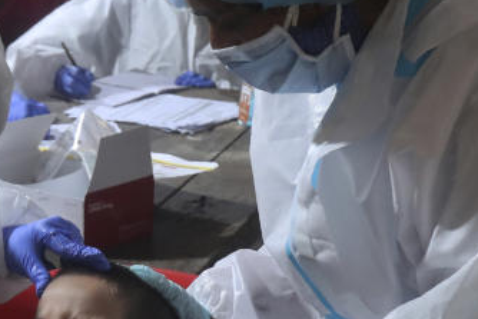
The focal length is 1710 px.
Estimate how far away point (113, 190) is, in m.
2.394
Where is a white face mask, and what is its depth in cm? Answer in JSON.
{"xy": [289, 59], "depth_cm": 156.0}
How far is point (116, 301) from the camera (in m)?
1.812
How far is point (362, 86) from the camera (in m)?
1.518
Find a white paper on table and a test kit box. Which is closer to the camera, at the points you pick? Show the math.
White paper on table: pixel (168, 112), depth ≈ 327.7 cm
Test kit box: pixel (77, 179), depth ≈ 239.7 cm
Depths: 239.7 < 327.7
Closer to the camera: test kit box
